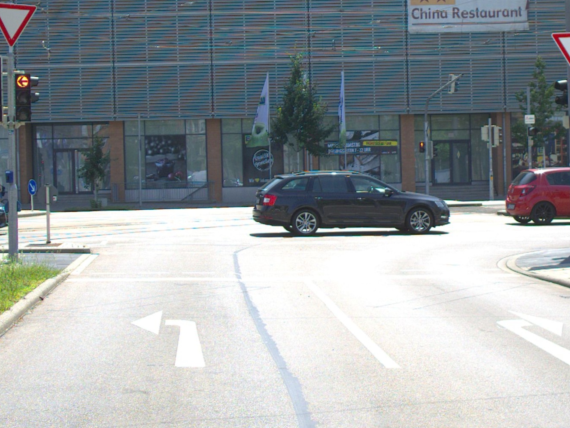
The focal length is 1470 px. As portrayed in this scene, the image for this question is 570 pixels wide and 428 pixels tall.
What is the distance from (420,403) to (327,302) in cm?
800

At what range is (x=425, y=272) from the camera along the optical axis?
2343cm

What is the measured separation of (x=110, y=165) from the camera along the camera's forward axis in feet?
237

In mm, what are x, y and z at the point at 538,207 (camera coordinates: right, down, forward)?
(6555, -160, 38111)

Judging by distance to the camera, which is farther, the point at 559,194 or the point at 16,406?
the point at 559,194

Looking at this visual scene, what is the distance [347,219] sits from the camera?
3381cm

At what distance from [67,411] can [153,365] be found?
91.5 inches

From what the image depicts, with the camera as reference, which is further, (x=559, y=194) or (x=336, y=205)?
(x=559, y=194)

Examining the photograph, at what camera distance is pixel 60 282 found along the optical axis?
20.1 m

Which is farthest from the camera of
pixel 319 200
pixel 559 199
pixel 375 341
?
pixel 559 199

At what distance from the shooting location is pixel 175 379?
11.3 metres

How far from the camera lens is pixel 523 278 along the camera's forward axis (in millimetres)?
22343

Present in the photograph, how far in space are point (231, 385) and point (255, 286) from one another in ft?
32.1

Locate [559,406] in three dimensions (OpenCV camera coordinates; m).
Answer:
(1.88, 1.31, 10.10)

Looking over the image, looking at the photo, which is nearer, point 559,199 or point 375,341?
point 375,341

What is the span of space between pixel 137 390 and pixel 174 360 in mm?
1898

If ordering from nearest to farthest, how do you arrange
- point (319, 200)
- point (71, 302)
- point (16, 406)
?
point (16, 406)
point (71, 302)
point (319, 200)

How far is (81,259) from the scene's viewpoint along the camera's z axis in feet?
85.9

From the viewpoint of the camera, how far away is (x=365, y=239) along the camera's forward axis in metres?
32.6

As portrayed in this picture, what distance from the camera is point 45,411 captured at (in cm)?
967

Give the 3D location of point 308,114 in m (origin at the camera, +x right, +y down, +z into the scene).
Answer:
(1.15, -4.85, 71.92)

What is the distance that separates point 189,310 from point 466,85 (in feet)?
175

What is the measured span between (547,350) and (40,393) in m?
4.88
